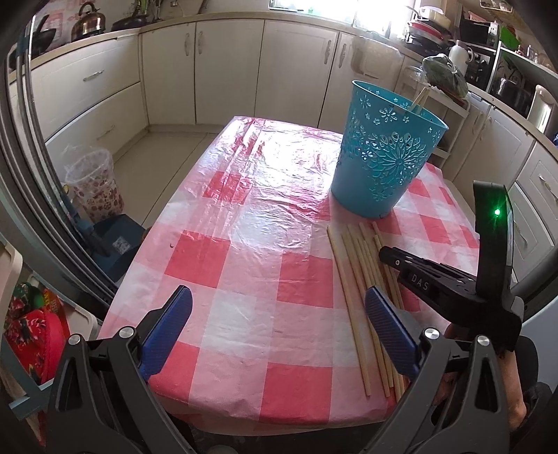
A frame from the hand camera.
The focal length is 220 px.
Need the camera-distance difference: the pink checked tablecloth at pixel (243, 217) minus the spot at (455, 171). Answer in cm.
-58.6
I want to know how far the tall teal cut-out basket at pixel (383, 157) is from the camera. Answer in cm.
20.3
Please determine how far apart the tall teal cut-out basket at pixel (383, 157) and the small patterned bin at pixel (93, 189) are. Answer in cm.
86.0
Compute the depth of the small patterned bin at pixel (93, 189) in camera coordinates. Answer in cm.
55.9
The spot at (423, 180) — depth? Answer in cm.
38.1
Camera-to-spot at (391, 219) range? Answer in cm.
28.4
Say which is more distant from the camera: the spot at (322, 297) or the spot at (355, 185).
spot at (355, 185)
